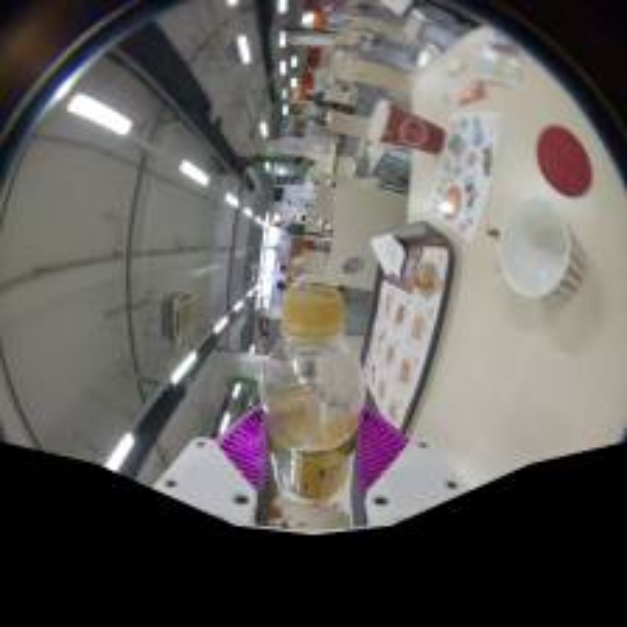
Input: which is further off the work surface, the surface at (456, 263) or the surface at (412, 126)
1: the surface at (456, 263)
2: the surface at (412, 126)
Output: 2
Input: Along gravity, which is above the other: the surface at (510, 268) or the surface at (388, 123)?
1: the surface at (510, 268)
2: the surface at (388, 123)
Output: 2
